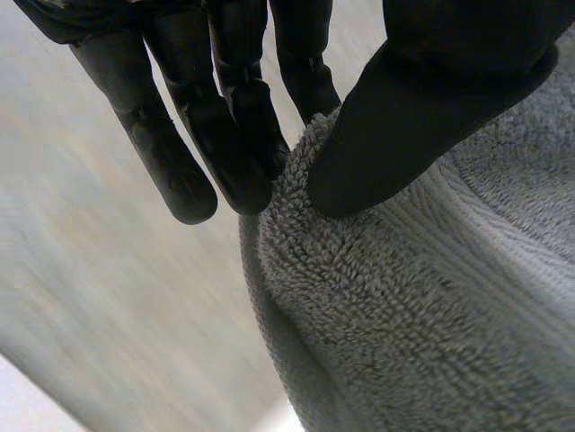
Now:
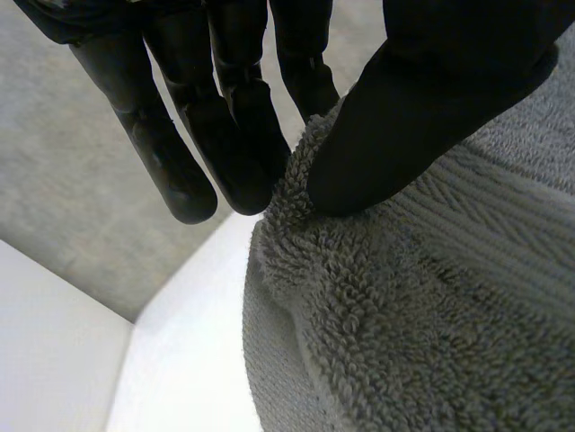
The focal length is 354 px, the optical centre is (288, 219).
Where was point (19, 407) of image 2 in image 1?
out of view
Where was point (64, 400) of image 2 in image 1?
out of view
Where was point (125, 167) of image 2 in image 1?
[188, 315]
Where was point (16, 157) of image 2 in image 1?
[84, 304]
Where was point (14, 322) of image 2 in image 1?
out of view
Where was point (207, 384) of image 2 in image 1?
out of view
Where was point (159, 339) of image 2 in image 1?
out of view
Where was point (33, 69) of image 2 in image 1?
[117, 222]
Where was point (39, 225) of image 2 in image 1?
[93, 374]
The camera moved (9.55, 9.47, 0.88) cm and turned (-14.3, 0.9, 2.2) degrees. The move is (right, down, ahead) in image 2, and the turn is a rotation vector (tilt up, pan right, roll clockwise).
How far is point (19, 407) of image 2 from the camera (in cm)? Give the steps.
Match in image 1: out of view, so can't triangulate
Depth ≈ 34.1 cm
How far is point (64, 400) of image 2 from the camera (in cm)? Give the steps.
Match in image 1: out of view, so can't triangulate
Depth ≈ 38.0 cm
